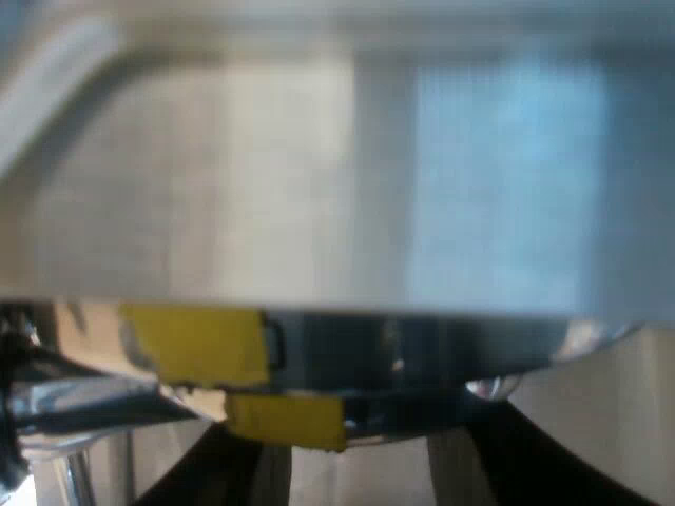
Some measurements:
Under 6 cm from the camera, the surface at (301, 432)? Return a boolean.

False

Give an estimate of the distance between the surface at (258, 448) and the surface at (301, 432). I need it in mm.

They're about 6 mm apart.

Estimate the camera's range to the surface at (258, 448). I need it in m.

About 0.084 m from the camera.

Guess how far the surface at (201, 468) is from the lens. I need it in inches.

Close to 3.1 in.

